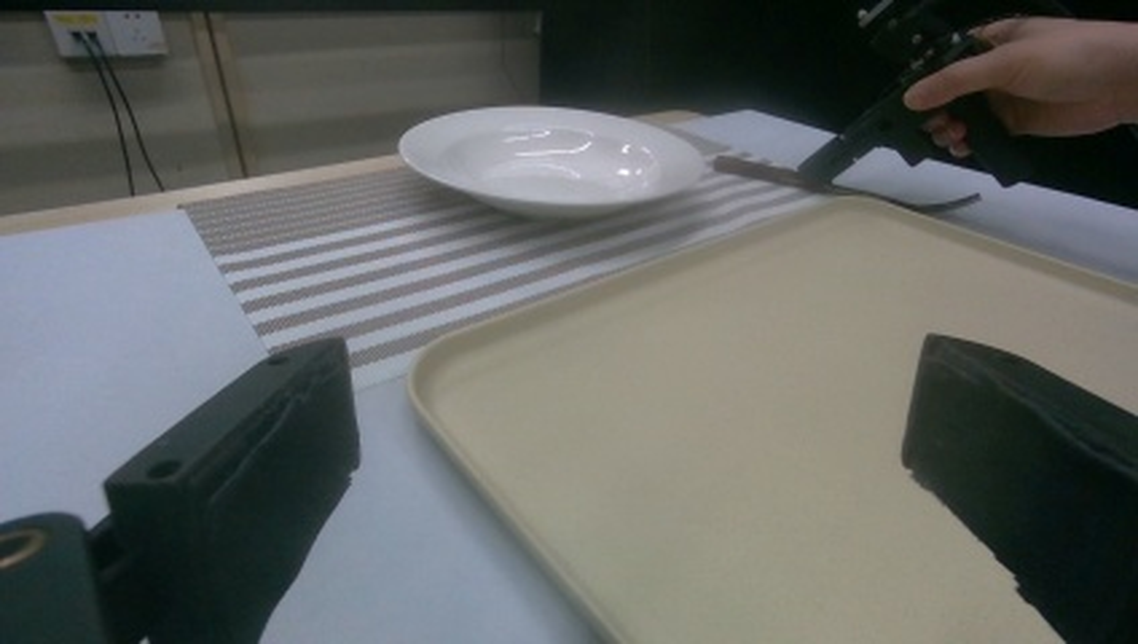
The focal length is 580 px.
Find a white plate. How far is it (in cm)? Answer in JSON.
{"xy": [551, 162], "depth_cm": 46.9}
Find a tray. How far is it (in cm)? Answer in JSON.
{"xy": [666, 414], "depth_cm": 23.4}
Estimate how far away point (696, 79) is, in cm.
121.9
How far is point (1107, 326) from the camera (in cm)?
31.3
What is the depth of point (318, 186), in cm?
41.2
